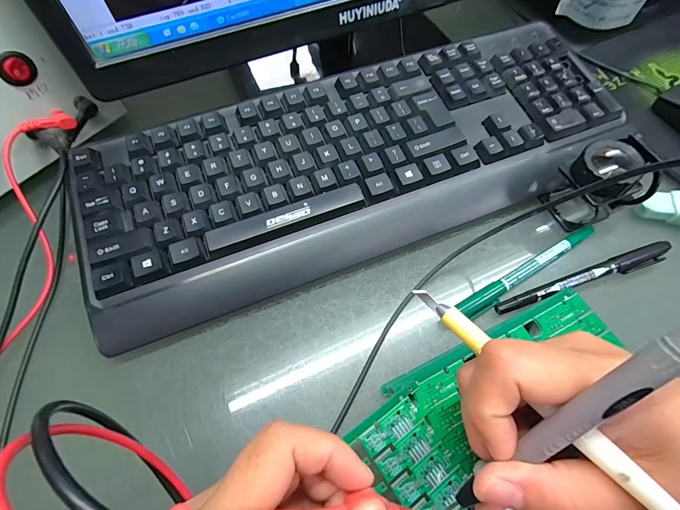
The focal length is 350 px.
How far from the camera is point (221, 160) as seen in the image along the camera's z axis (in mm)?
256

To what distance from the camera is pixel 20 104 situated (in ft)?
0.832

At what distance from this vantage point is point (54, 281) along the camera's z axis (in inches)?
10.07

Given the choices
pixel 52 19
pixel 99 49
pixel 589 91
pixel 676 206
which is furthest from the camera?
pixel 589 91

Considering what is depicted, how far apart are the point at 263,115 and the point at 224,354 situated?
0.181 meters

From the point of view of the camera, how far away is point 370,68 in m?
0.294

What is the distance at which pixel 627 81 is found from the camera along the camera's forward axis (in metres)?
0.347

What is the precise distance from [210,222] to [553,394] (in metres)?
0.213

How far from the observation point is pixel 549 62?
304 mm

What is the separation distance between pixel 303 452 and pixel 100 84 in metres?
0.273

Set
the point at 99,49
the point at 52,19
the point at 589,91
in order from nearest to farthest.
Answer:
1. the point at 52,19
2. the point at 99,49
3. the point at 589,91

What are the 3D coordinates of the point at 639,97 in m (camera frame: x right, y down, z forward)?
(0.292, -0.154, 0.338)

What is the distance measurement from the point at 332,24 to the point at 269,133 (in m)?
0.104

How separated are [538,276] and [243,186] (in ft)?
0.733

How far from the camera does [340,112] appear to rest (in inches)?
10.84

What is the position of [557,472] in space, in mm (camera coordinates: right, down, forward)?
(78, 78, 124)

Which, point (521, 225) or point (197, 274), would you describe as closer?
point (197, 274)

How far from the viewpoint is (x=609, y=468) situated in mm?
120

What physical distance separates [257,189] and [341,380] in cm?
14.3

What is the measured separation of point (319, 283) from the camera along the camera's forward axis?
0.250 meters

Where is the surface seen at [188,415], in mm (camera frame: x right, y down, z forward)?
(-92, 98, 211)

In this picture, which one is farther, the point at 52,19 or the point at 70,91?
the point at 70,91
